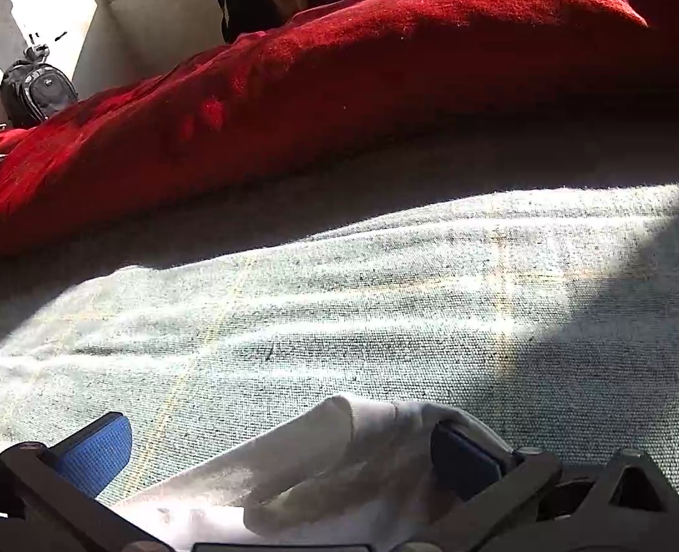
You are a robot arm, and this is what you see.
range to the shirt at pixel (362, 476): 12.2 cm
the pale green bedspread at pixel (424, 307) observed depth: 20.9 cm
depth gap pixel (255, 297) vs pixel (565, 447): 12.7 cm
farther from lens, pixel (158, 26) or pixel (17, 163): pixel (158, 26)
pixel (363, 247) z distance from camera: 26.3 cm
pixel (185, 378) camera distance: 22.6 cm
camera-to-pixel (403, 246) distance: 25.1 cm
